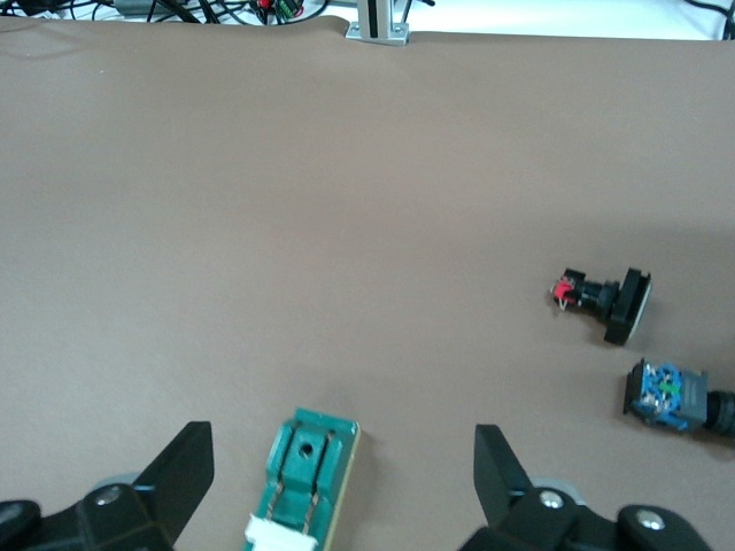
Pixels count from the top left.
(1) How much do I need to move up or down, in my own frame, to center the gripper on the switch near x=308, y=476?
Solution: Just 6 cm down.
(2) Left or right of the gripper: the switch near x=308, y=476?
Solution: That's left.
(3) How much does the wrist need to advance for the fingertips to be even with the switch near x=308, y=476?
Solution: 9 cm from the fingertips.
